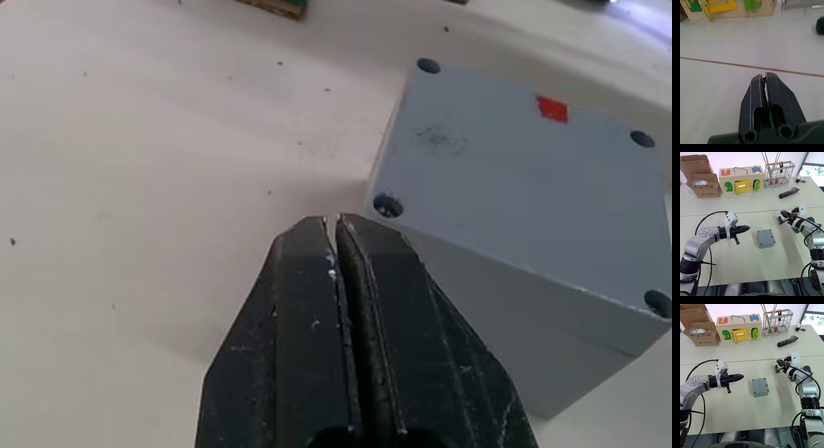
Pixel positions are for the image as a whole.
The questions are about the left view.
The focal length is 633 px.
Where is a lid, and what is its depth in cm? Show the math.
Pixel: (540, 147)
Endpoints: (390, 130), (667, 230)
Size in pixels = sqrt((667 - 390)**2 + (230 - 130)**2) = 294 px
Actual size ~ 7.7 cm
Depth = focal length * actual size / size in pixels = 633 * 7.7 / 294 = 16.6 cm
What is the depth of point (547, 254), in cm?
15.1
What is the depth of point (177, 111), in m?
0.25
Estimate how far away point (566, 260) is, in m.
0.15
